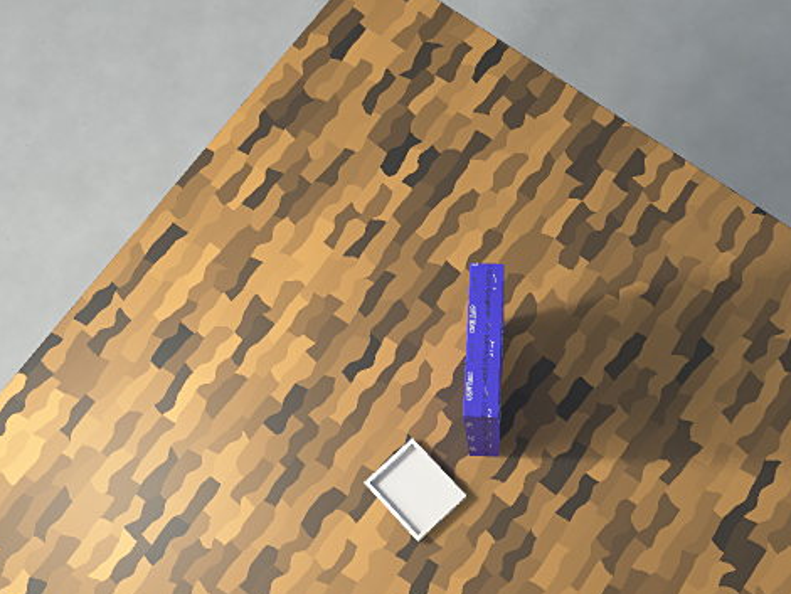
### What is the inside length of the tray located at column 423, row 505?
0.071 m

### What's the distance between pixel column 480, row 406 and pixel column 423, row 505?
0.214 m

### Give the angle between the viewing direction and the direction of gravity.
18 deg

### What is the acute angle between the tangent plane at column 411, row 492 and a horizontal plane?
0 deg

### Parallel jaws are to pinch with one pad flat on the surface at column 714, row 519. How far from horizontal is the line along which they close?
90 deg

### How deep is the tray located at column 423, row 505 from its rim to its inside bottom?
0.009 m

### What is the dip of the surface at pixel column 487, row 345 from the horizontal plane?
0 deg

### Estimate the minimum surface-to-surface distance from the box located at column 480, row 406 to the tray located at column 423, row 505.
0.030 m

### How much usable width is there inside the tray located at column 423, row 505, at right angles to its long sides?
0.057 m

